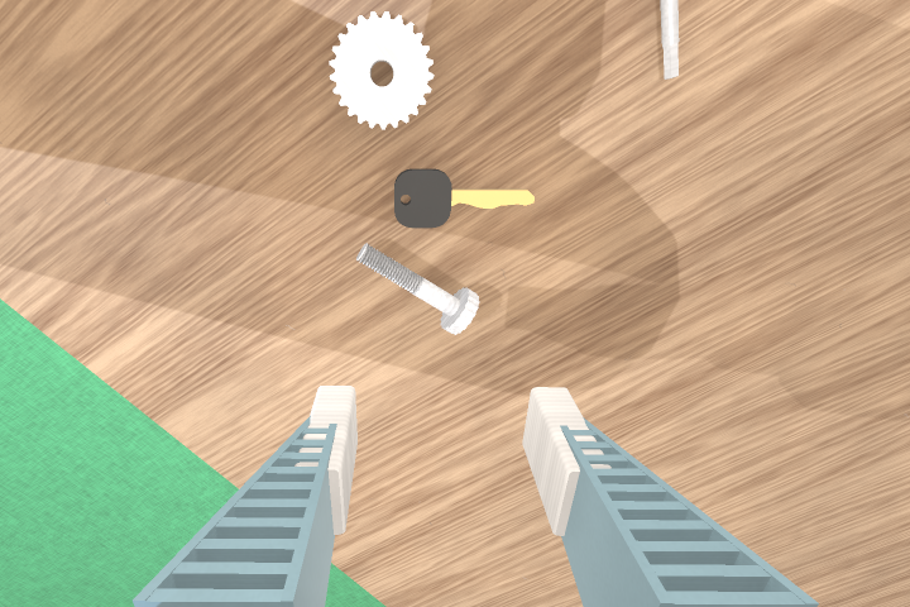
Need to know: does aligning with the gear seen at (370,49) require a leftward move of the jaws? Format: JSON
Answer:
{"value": true}
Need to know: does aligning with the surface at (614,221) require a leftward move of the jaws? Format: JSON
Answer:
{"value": false}
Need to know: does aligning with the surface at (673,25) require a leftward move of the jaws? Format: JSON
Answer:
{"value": false}
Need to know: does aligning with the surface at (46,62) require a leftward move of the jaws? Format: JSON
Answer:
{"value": true}
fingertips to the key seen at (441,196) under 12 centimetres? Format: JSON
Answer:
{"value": true}
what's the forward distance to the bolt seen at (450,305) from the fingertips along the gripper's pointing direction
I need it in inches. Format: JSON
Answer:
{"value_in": 2.7}
